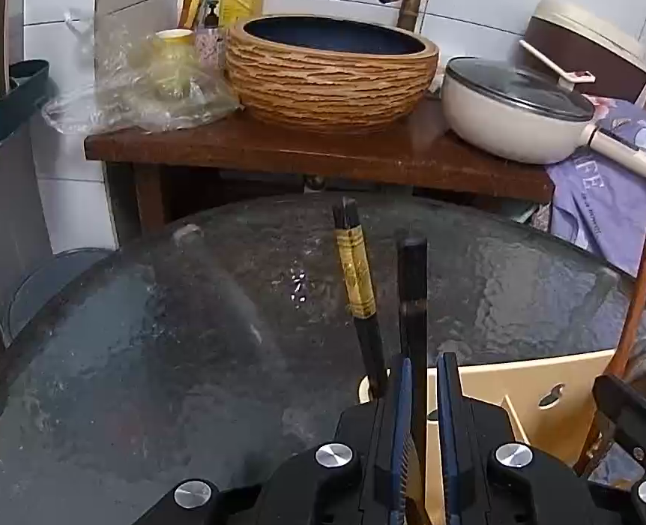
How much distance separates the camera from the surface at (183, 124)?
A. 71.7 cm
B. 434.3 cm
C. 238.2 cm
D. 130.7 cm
A
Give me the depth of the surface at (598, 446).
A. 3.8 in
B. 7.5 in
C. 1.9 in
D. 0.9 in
B
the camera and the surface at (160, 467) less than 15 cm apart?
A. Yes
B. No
B
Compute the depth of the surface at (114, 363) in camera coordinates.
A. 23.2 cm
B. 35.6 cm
B
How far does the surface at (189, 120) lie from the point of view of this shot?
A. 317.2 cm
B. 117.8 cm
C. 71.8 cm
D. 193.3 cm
C
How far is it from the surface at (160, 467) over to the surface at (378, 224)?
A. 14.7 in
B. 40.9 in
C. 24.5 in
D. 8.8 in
A
